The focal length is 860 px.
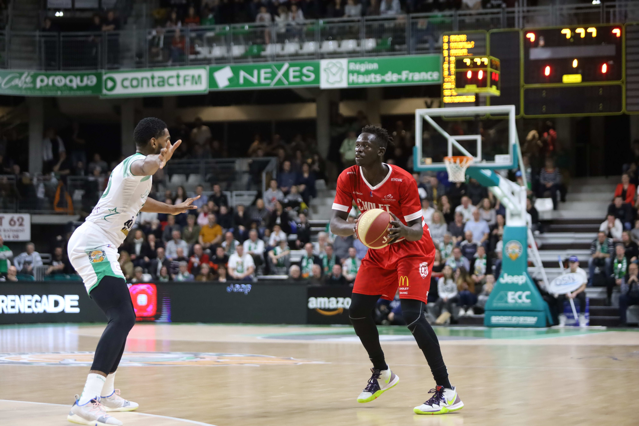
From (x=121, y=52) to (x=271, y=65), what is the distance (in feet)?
16.5

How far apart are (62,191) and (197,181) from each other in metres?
4.08

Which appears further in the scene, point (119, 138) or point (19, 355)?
point (119, 138)

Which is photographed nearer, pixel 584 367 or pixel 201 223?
pixel 584 367

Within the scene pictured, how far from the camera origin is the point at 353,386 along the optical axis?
8.52 m

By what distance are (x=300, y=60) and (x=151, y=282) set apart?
802 centimetres

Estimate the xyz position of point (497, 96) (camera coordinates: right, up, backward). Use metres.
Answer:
(3.93, 2.57, -18.97)

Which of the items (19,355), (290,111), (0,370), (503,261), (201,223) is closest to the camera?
(0,370)

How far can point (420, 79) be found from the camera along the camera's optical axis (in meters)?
23.5

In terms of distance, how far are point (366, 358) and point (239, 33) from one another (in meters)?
15.9

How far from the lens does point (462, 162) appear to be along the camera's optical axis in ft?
58.2

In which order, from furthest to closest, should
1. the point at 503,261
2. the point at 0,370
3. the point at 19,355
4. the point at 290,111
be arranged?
the point at 290,111
the point at 503,261
the point at 19,355
the point at 0,370

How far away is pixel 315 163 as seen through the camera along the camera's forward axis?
26250 millimetres

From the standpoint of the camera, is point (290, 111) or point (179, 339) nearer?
point (179, 339)

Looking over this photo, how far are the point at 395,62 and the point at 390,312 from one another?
777 centimetres

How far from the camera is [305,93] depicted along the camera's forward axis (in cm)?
2838

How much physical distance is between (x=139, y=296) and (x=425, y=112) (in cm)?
838

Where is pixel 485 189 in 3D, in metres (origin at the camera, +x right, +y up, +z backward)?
(4.31, 0.62, -22.41)

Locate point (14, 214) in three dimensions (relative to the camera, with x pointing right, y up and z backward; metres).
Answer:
(-8.94, -0.06, -25.20)

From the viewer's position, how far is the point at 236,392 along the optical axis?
26.4 feet

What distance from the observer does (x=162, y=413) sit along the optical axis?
265 inches

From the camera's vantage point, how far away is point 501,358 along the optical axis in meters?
11.5

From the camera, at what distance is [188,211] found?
25.8 m
